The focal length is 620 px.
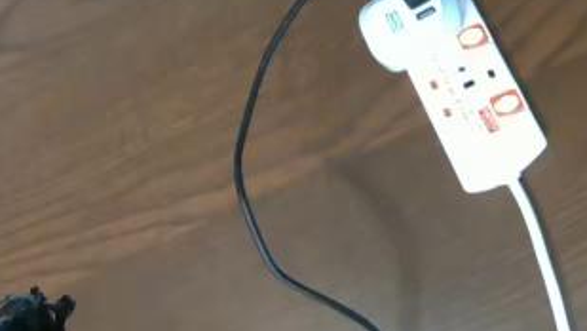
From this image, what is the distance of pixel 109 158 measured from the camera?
54.8 cm

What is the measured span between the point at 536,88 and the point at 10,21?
0.48 meters

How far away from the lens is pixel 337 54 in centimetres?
48.7

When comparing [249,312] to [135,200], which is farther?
[135,200]

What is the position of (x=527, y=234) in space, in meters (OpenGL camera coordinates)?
(0.164, -0.048, -0.426)

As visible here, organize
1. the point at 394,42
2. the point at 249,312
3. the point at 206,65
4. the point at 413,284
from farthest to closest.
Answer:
the point at 206,65
the point at 249,312
the point at 413,284
the point at 394,42

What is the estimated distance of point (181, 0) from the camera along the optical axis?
540 millimetres

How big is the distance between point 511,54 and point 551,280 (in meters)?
0.16

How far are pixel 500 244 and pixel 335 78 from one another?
0.18 m

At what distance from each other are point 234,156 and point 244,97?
4.9 cm

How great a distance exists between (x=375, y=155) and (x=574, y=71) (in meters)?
0.16

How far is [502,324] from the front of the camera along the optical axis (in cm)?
42.7

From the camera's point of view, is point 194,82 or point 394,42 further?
point 194,82

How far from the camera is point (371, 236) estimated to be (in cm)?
46.4

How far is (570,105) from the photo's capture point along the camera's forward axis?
1.392ft

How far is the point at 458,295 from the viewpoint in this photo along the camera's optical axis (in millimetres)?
439

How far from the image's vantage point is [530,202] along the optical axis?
0.43 m

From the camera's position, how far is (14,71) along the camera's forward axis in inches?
23.35

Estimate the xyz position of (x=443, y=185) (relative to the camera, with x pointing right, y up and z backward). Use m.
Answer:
(0.111, -0.014, -0.449)

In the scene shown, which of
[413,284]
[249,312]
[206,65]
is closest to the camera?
[413,284]

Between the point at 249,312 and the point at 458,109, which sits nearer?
the point at 458,109

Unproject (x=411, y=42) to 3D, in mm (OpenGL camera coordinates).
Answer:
(82, 84, -415)

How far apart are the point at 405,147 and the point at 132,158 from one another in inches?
9.25
